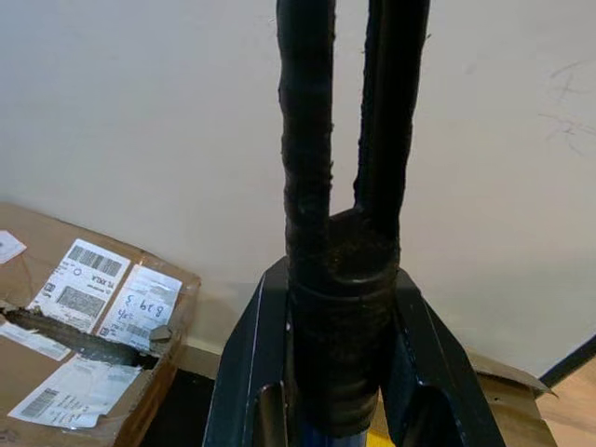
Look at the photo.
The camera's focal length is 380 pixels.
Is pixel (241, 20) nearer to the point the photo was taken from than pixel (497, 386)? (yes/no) yes
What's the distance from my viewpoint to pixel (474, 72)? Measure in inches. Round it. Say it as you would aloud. seventeen inches
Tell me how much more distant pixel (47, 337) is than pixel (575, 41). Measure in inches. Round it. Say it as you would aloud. six inches
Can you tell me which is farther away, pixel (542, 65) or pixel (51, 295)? pixel (51, 295)
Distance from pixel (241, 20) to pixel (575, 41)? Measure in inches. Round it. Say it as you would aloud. fifteen inches
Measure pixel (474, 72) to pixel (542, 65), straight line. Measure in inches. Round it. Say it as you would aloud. three inches
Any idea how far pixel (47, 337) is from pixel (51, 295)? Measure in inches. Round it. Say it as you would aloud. three inches
